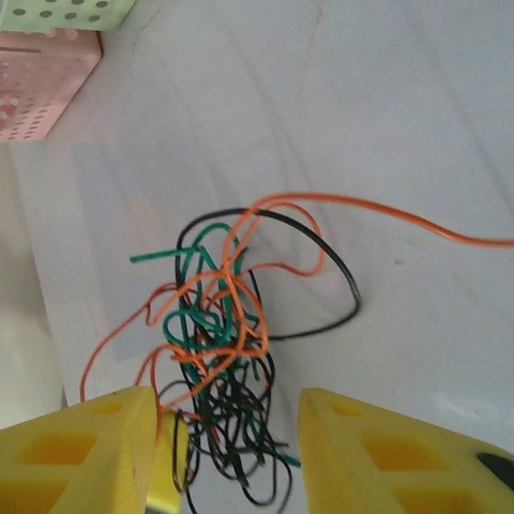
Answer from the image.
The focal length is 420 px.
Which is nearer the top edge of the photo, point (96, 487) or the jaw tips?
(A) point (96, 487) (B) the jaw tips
(B) the jaw tips

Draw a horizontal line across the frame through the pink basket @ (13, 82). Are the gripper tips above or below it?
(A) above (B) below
(B) below

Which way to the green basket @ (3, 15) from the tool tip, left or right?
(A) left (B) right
(A) left

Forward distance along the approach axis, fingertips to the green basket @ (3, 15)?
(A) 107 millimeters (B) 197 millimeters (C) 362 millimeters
(B) 197 millimeters

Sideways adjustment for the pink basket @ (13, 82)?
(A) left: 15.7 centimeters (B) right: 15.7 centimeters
(A) left: 15.7 centimeters

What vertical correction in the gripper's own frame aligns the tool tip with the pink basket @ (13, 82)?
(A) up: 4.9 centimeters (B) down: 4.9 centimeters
(A) up: 4.9 centimeters

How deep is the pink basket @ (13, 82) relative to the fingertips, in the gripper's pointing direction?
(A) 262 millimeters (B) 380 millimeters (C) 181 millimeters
(A) 262 millimeters

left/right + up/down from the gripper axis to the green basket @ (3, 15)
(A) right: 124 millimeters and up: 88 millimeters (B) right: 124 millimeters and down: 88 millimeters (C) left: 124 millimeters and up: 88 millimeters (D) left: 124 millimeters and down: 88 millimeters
(C) left: 124 millimeters and up: 88 millimeters

